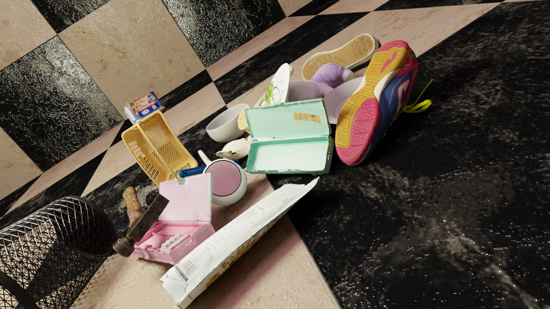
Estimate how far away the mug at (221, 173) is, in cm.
77.0
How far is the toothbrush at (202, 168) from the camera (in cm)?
85.5
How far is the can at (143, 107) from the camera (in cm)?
107.8
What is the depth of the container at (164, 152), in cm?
105.4
